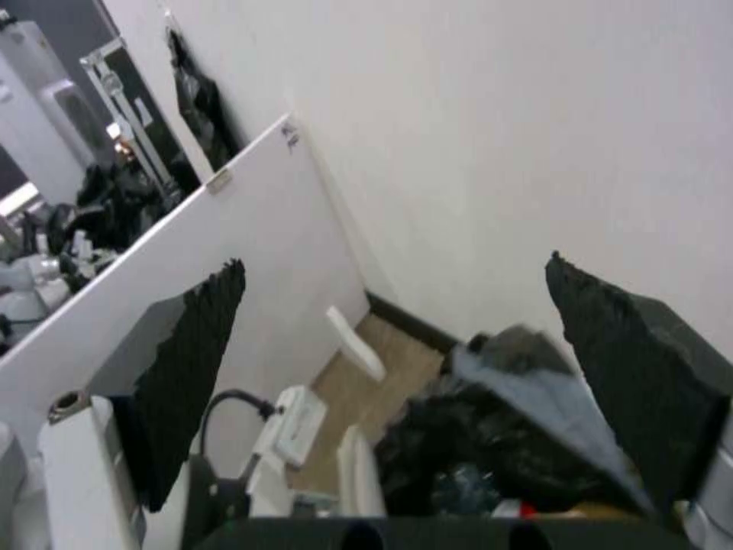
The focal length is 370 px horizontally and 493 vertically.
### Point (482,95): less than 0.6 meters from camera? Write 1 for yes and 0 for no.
1

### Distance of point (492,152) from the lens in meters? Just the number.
0.420

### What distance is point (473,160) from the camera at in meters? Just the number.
0.446

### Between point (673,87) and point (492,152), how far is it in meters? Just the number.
0.173

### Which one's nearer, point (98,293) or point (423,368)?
point (98,293)

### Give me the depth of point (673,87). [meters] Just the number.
0.264

